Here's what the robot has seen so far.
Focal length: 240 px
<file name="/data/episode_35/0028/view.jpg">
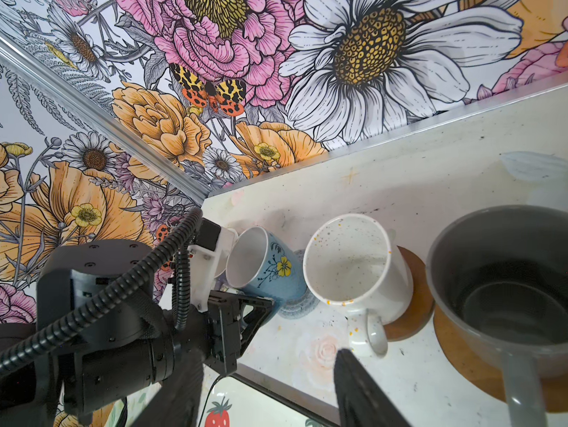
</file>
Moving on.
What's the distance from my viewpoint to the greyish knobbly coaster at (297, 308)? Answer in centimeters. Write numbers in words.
thirty-six centimetres

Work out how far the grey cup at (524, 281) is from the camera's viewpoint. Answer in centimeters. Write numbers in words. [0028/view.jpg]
twenty-one centimetres

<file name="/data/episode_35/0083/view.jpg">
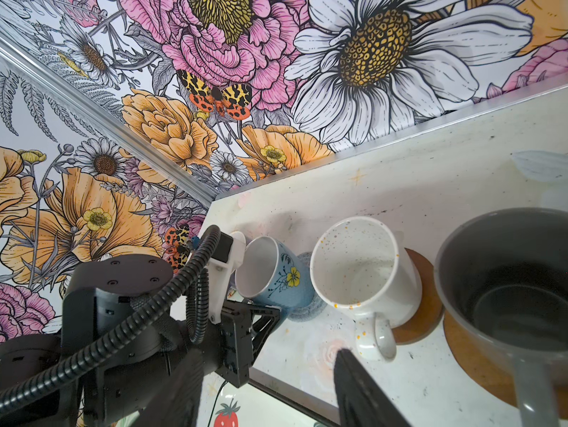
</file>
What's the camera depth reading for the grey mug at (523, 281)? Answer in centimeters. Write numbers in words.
twenty-one centimetres

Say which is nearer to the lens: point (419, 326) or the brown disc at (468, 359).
the brown disc at (468, 359)

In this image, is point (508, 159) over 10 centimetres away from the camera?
yes

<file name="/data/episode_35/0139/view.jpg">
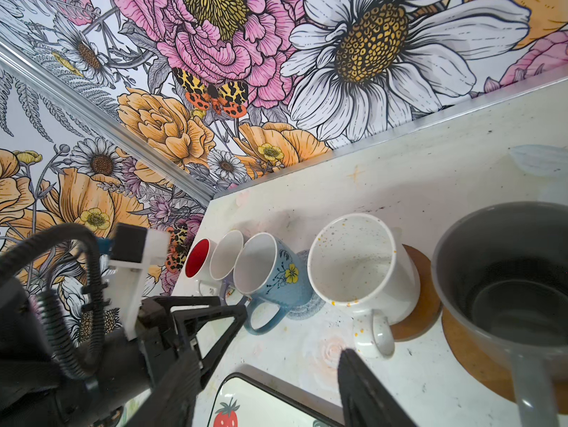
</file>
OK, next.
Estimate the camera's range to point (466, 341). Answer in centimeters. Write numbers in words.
twenty-two centimetres

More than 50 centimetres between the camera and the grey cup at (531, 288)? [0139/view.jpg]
no

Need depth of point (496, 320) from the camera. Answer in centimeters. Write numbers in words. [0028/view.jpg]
twenty-two centimetres

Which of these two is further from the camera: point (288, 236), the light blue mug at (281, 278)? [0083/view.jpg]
point (288, 236)

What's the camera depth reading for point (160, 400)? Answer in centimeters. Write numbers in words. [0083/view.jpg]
six centimetres

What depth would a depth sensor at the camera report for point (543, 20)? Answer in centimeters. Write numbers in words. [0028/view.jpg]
thirty centimetres

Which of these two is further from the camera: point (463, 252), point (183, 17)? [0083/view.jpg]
point (183, 17)

